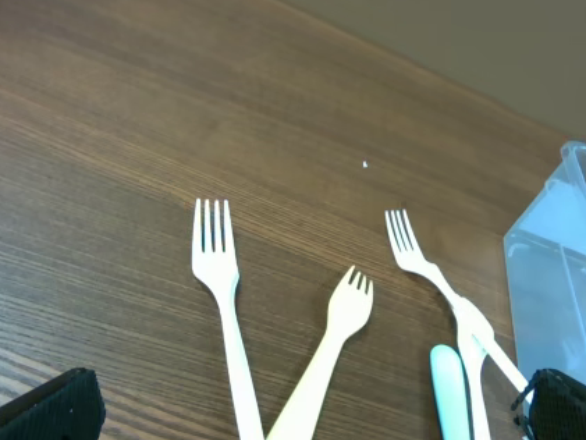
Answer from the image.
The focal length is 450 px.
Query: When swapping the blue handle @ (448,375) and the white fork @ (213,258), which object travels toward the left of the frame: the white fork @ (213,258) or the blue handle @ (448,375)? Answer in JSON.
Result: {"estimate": "the blue handle"}
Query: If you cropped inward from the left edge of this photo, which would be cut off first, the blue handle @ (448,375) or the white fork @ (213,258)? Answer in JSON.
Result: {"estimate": "the white fork"}
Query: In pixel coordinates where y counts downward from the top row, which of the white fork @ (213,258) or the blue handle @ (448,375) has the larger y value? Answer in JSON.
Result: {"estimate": "the blue handle"}
